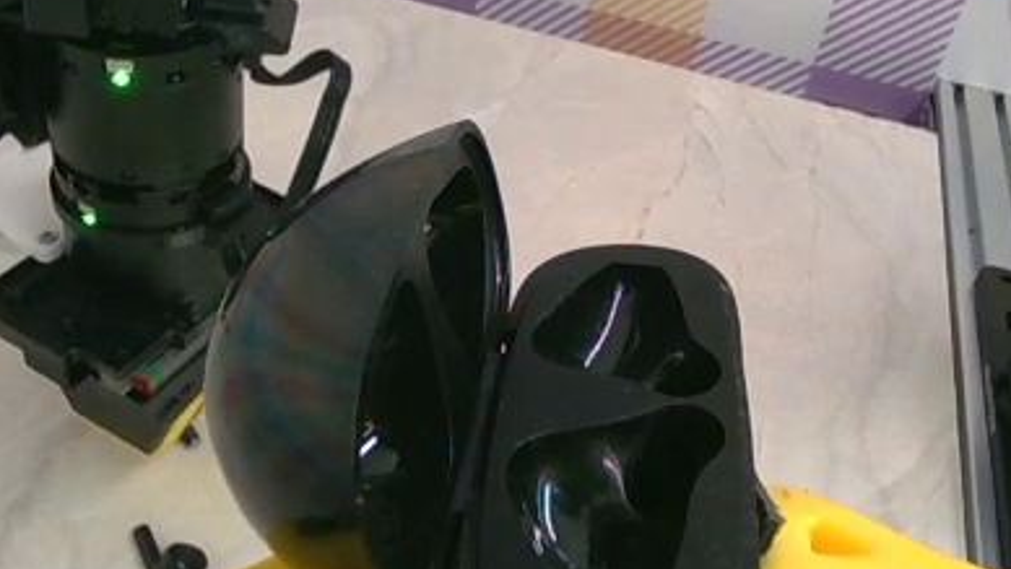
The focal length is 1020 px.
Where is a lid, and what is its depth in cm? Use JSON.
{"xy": [365, 320], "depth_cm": 7.1}
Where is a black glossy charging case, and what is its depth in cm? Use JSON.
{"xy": [427, 437], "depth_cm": 7.3}
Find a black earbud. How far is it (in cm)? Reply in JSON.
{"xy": [172, 567], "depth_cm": 36.6}
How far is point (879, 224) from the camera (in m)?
0.603
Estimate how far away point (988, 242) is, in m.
0.606
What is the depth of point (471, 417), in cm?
7.9
